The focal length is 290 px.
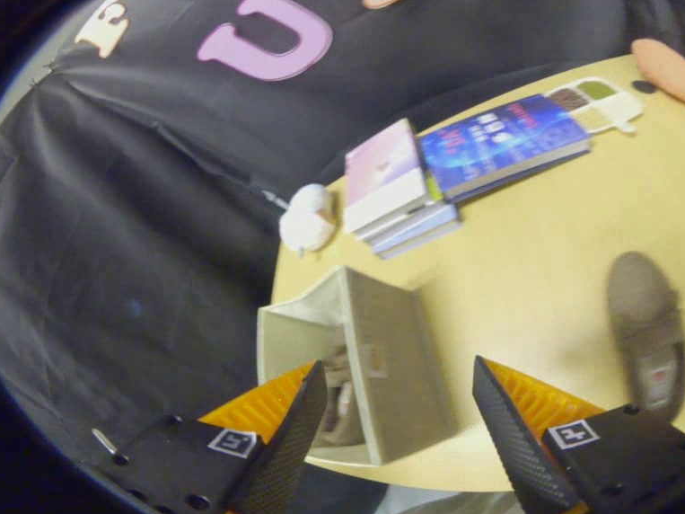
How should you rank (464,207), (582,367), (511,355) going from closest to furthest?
(582,367) → (511,355) → (464,207)

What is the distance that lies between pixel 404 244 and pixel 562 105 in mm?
443

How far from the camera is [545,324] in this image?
29.8 centimetres

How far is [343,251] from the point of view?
2.158 ft

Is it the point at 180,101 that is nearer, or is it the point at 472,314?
the point at 472,314

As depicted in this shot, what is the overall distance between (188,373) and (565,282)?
0.865 meters

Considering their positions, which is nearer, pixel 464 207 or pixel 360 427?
pixel 360 427

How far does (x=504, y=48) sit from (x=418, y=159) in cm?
46.1

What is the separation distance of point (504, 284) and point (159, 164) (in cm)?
97.4

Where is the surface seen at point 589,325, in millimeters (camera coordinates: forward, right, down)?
(252, 289, 98)

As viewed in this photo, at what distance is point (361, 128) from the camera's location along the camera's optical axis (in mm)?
787

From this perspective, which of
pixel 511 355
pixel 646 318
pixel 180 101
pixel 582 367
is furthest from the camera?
pixel 180 101

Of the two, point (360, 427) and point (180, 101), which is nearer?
point (360, 427)

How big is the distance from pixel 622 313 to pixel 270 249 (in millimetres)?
977

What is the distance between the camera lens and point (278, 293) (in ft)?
2.588

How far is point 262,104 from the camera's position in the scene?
0.714m

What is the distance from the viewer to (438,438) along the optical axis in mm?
292

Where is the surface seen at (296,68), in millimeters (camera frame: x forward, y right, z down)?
(607, -147, -547)

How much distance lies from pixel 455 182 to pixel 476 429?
1.369 ft

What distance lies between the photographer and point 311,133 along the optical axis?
813 mm

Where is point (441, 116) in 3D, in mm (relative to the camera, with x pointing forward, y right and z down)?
(713, 261, -461)

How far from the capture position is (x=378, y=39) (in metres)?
0.508

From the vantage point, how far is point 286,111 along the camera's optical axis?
0.740 metres
